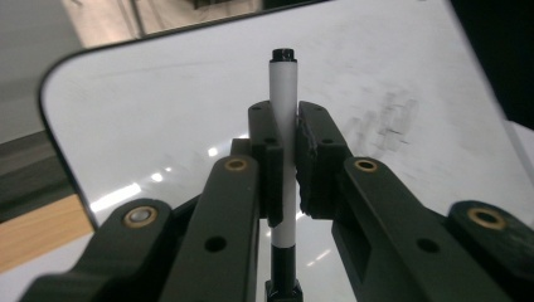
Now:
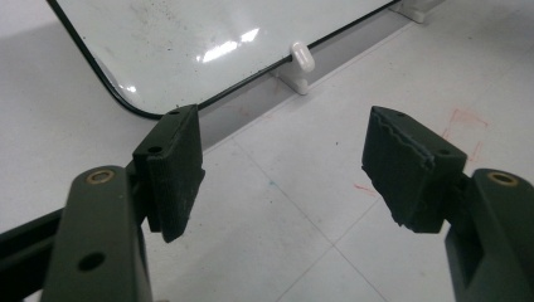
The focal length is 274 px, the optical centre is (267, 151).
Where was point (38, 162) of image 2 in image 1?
out of view
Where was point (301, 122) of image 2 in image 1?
out of view
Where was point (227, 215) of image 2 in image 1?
out of view
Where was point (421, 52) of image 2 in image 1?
out of view
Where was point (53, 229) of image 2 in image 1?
on the gripper
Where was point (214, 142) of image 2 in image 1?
out of view
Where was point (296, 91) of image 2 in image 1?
out of view
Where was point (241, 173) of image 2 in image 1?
out of view
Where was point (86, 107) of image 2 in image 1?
out of view
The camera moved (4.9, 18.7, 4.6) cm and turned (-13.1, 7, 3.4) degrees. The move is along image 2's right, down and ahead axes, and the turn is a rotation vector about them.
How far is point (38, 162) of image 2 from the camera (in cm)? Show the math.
Same point in image 1: out of view, so can't triangulate
Estimated depth: about 16.7 cm
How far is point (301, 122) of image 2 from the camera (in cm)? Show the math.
Same point in image 1: out of view, so can't triangulate
Estimated depth: about 19.6 cm
